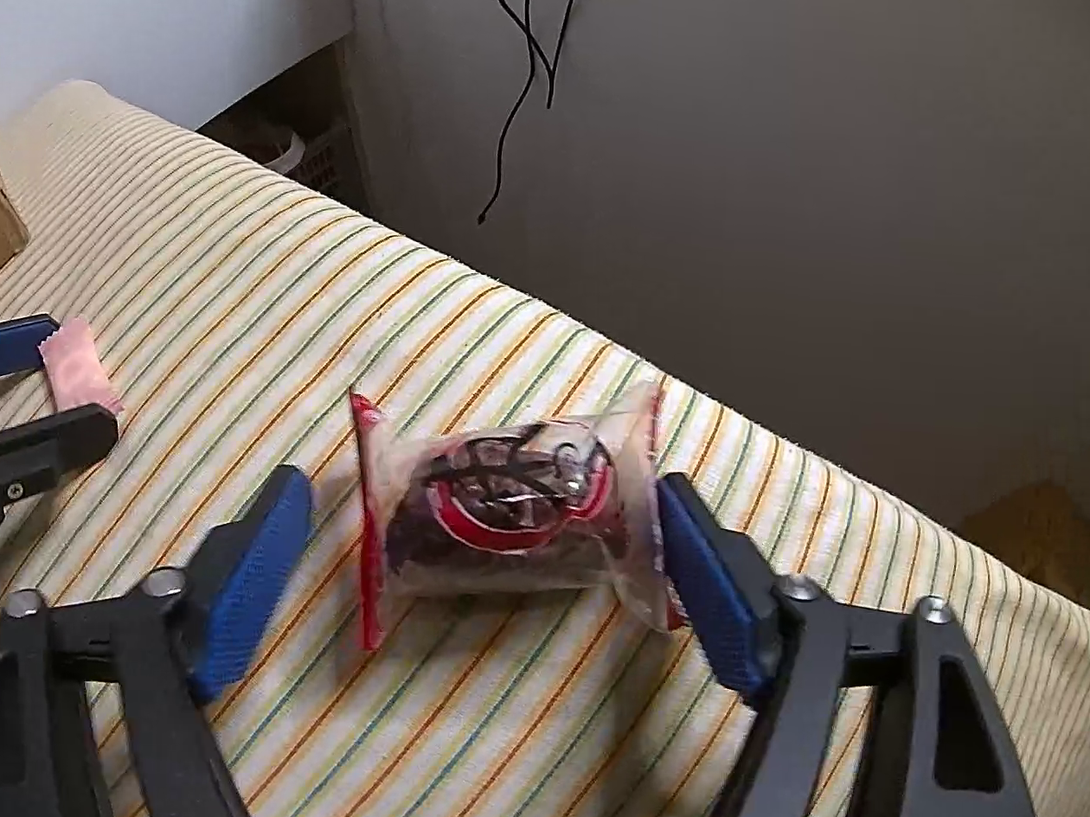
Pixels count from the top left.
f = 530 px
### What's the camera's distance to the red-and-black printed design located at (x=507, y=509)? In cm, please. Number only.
8.7

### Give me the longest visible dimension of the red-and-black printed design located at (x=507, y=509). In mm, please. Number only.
33

